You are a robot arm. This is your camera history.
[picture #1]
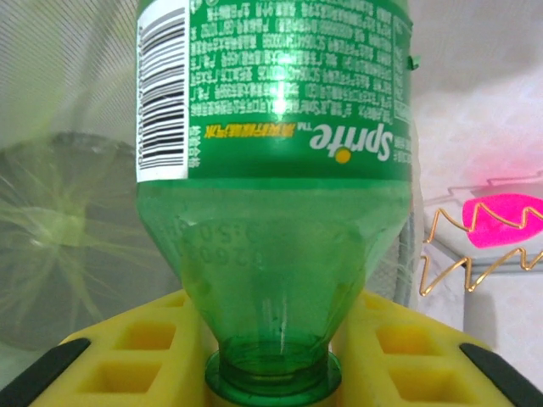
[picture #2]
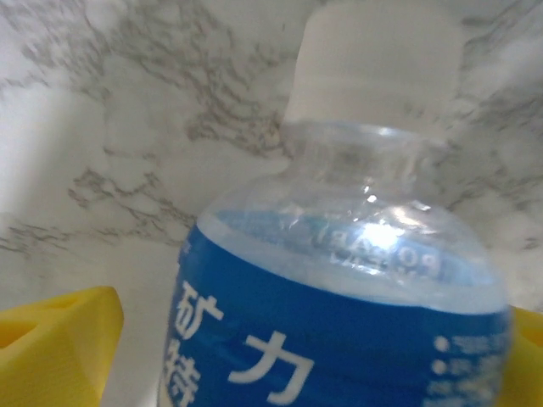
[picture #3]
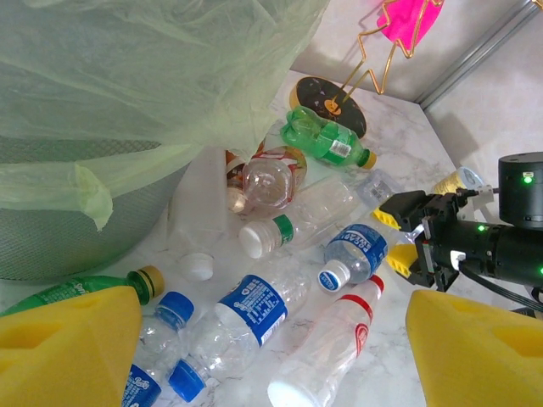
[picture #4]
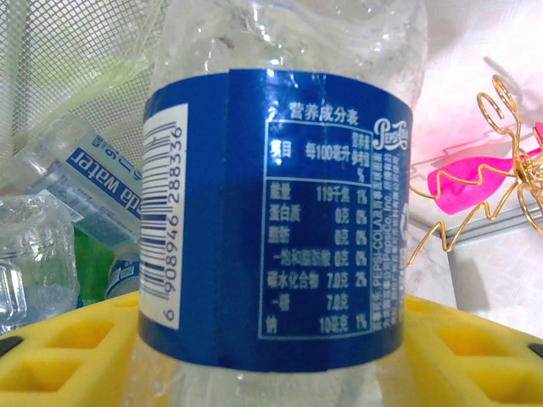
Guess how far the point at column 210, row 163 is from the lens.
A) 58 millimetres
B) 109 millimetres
A

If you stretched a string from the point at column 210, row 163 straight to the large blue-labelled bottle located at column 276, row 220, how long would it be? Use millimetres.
15 millimetres

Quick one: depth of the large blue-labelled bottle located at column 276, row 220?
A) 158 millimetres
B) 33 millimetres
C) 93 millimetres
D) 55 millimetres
D

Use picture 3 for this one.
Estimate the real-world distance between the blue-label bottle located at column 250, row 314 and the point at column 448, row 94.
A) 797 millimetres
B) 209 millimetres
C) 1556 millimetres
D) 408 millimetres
A

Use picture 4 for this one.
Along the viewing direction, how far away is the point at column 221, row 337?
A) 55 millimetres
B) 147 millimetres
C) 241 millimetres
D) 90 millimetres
A

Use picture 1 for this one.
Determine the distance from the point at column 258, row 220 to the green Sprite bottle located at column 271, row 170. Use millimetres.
9 millimetres

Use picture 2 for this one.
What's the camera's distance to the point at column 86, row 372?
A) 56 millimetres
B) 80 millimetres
B

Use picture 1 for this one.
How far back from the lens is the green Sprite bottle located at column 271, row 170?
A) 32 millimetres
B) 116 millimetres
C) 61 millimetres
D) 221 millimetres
C

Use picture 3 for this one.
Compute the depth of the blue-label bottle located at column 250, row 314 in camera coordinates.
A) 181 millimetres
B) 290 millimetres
B

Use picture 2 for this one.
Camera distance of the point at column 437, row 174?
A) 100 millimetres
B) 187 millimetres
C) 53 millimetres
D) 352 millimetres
A

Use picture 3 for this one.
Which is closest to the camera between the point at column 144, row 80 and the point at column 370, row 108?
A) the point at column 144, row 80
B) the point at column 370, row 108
A

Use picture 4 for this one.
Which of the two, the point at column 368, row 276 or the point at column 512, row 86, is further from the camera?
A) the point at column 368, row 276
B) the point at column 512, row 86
B

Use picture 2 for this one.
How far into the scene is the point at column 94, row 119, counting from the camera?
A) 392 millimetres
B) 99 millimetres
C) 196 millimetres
B

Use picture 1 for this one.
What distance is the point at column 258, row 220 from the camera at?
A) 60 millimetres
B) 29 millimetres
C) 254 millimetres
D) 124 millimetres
A

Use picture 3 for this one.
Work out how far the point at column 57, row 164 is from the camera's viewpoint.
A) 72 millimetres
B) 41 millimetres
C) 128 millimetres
C

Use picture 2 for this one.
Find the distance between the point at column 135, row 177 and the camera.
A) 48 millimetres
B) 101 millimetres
B

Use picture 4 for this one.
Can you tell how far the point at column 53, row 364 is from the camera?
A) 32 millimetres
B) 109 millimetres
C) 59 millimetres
C

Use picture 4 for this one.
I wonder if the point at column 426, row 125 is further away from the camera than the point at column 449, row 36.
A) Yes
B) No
A

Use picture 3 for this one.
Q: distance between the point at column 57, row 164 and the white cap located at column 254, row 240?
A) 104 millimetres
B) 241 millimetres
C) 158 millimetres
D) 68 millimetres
B

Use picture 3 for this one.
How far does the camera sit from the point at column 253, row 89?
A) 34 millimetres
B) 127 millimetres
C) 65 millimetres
B

